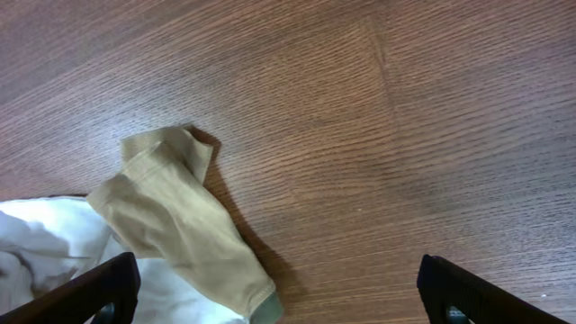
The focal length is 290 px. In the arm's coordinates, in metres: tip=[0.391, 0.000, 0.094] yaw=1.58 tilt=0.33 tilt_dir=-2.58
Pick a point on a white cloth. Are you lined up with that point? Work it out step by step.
White cloth: at (57, 237)
Going straight down, the gripper lands at: (313, 191)
Gap right in the picture ≈ -0.219 m
Gap up in the picture ≈ -0.052 m
Picture right, in the arm's axes = (cos(yaw), sin(yaw)) = (cos(1.58), sin(1.58)) = (-0.009, 1.000)
Picture up, in the arm's axes = (-sin(yaw), cos(yaw)) = (-1.000, -0.009)
Move = gap right × picture right + gap up × picture up = -0.219 × (-0.009, 1.000) + (-0.052) × (-1.000, -0.009) = (0.054, -0.219) m
New position = tip + move = (0.391, 0.000) + (0.054, -0.219) = (0.445, -0.219) m
Length of the move = √(0.054² + (-0.219)²) = 0.226 m
Lined up (within 0.02 m)? 0.226 ≥ 0.02, so no
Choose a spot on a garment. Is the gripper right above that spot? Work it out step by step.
Garment: at (168, 220)
Going straight down, the gripper lands at: (313, 191)
Gap right in the picture ≈ -0.102 m
Gap up in the picture ≈ -0.024 m
Picture right, in the arm's axes = (cos(yaw), sin(yaw)) = (cos(1.58), sin(1.58)) = (-0.009, 1.000)
Picture up, in the arm's axes = (-sin(yaw), cos(yaw)) = (-1.000, -0.009)
Move = gap right × picture right + gap up × picture up = -0.102 × (-0.009, 1.000) + (-0.024) × (-1.000, -0.009) = (0.025, -0.102) m
New position = tip + move = (0.391, 0.000) + (0.025, -0.102) = (0.416, -0.102) m
Length of the move = √(0.025² + (-0.102)²) = 0.105 m
Lined up (within 0.02 m)? 0.105 ≥ 0.02, so no
